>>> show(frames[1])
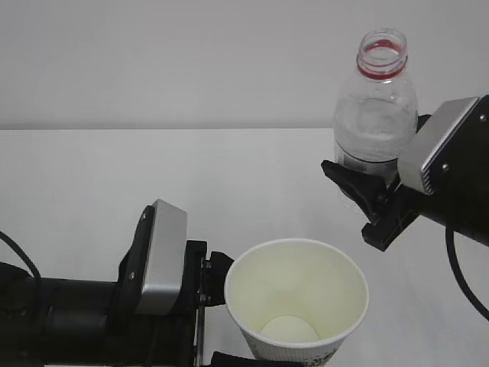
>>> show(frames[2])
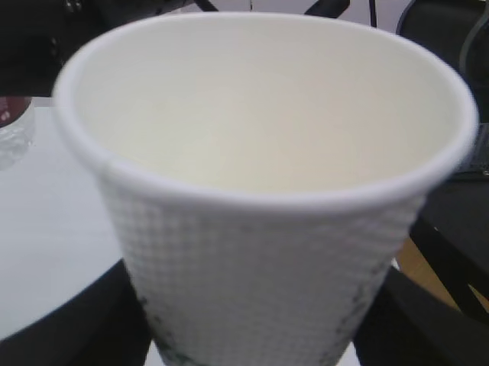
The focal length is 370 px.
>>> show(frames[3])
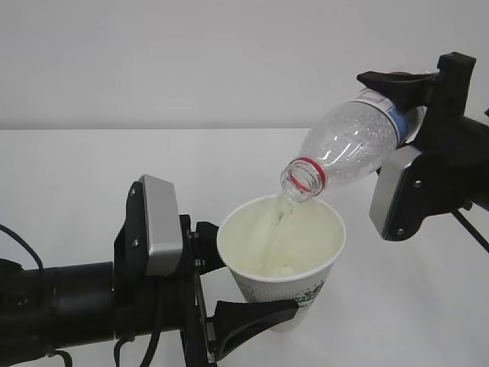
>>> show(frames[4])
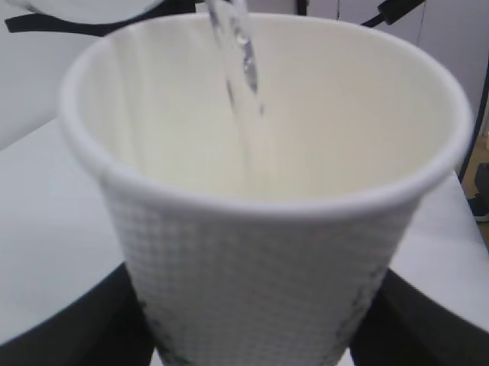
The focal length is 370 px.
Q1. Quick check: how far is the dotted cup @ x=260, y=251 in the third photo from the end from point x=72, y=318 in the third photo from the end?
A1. Around 0.045 meters.

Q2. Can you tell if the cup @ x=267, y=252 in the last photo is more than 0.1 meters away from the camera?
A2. no

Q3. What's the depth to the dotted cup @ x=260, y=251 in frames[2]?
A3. The dotted cup @ x=260, y=251 in frames[2] sits about 0.060 meters away.

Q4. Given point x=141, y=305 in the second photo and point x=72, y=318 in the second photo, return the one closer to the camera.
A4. Point x=72, y=318 in the second photo is nearer.

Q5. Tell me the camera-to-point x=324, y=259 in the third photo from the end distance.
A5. Looks like 0.063 meters.

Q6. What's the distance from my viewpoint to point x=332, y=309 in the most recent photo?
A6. The depth is 0.073 meters.

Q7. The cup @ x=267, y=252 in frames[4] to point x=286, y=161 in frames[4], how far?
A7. Around 0.074 meters.

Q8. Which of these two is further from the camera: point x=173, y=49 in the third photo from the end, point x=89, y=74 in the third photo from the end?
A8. Point x=173, y=49 in the third photo from the end, by depth.

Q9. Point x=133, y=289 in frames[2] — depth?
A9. Close to 0.094 meters.

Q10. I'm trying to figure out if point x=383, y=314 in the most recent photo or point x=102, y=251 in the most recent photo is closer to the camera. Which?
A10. Point x=383, y=314 in the most recent photo is nearer the lens.

